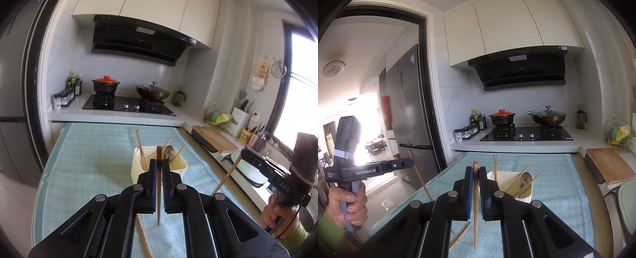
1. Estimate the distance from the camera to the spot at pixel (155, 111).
Maybe 39.4 inches.
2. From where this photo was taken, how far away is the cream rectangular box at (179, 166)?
About 16.7 inches from the camera.
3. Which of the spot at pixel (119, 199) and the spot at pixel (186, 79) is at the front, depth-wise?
Looks like the spot at pixel (119, 199).
